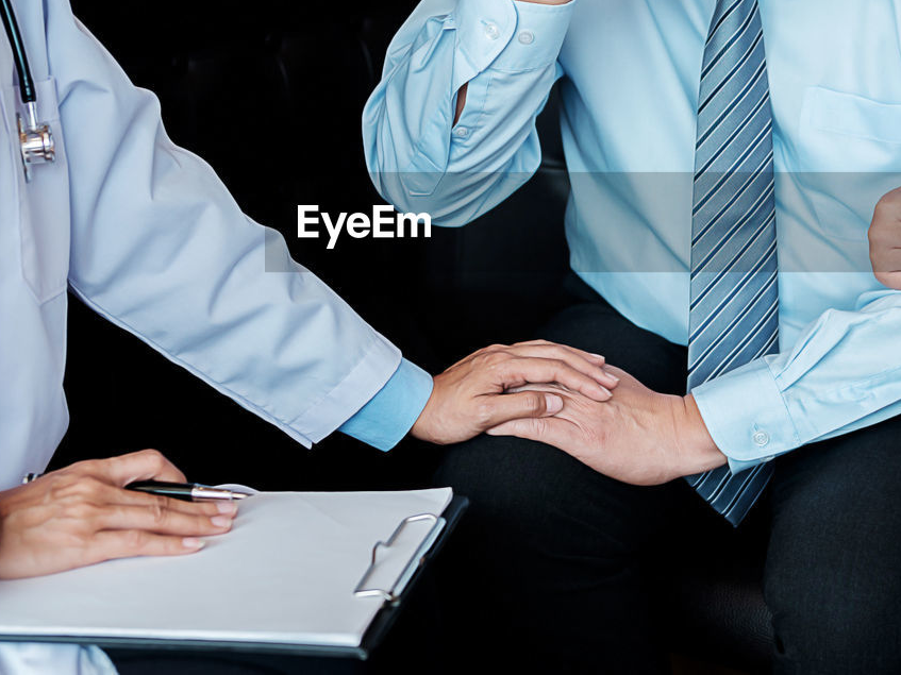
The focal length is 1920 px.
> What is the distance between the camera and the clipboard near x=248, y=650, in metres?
It's about 1.045 metres away.
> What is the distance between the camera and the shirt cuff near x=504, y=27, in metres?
It's about 1.438 metres away.
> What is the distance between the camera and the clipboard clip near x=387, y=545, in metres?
It's about 1.140 metres away.
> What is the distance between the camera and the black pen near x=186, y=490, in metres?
It's about 1.188 metres away.
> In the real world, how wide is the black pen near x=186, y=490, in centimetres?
Somewhere near 1.0 centimetres.
